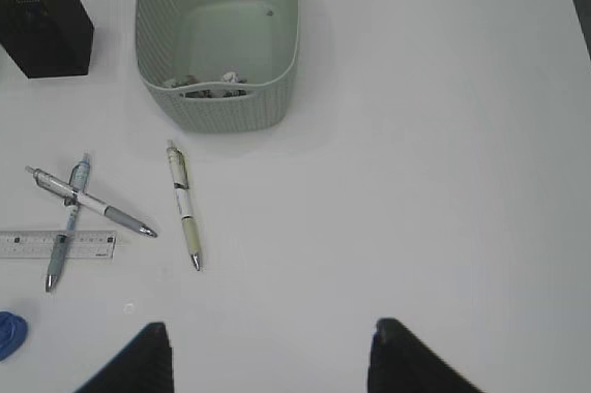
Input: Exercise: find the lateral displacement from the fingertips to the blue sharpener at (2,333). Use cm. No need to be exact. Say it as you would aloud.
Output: left twenty-four centimetres
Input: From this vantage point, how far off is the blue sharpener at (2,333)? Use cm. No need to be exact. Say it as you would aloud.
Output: forty-six centimetres
